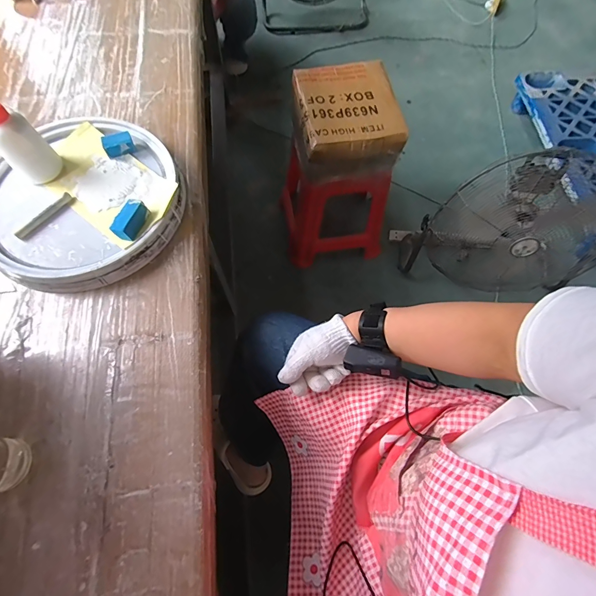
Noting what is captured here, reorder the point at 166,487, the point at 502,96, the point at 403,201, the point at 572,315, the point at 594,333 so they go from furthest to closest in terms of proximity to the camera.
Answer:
the point at 502,96
the point at 403,201
the point at 166,487
the point at 572,315
the point at 594,333

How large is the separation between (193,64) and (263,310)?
81.6 cm

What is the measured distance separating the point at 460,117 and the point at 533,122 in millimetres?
311

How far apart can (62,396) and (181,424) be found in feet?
0.521

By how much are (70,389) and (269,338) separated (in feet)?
0.912

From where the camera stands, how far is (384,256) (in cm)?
140.2

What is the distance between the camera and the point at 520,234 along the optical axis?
43.11 inches

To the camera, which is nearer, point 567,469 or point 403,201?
point 567,469

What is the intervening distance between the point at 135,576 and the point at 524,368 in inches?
17.37

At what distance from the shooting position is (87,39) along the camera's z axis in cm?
70.8

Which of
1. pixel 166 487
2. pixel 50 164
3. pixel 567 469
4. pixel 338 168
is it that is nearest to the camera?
pixel 567 469

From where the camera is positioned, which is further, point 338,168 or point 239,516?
point 338,168

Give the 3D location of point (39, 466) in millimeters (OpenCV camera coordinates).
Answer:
(-305, 199, 415)

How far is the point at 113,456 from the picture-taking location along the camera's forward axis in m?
0.420

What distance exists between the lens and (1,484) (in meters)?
0.398

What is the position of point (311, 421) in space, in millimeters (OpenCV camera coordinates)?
(20, 189, 533)

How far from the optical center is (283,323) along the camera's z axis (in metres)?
0.584

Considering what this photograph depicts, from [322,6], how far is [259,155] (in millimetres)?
1031

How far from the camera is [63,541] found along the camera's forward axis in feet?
1.256

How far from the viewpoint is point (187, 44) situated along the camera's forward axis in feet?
2.338

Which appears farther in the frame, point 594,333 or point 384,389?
point 384,389

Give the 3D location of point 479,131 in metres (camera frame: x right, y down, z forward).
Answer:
(0.852, -0.784, 1.655)

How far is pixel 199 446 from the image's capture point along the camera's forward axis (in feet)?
1.402
